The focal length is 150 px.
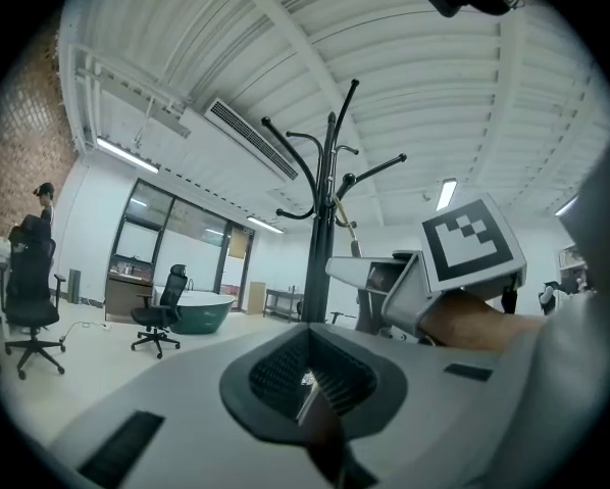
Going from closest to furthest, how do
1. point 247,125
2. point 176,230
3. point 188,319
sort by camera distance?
1. point 247,125
2. point 188,319
3. point 176,230

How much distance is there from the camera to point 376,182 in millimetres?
3325

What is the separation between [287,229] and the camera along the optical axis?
284.32 inches

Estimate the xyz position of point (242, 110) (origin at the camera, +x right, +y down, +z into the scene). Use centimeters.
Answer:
(-105.4, -218.8, 196.3)

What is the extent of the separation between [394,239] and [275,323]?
521.5cm

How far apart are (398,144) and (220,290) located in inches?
282.36

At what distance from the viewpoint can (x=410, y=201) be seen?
3737 mm

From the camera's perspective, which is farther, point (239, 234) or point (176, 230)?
point (239, 234)

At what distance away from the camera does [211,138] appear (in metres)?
2.030

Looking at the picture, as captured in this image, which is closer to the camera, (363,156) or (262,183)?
(363,156)

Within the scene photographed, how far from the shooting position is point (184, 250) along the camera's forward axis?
4634 millimetres

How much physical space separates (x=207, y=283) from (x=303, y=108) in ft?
20.139

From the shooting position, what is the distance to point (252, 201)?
5.170m

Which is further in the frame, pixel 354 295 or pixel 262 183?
pixel 354 295

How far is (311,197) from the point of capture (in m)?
4.496

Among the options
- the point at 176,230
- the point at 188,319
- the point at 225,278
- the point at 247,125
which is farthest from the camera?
the point at 225,278

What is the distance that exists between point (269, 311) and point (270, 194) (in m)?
5.069

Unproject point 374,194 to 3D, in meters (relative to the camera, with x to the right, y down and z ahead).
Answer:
(1.655, -1.188, 3.371)

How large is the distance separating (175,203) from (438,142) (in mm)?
7236

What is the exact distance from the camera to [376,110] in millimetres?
1744

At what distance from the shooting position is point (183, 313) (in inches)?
111.02

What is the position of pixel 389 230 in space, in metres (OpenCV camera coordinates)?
(2.881, -0.482, 4.877)

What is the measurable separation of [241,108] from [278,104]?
0.645 metres
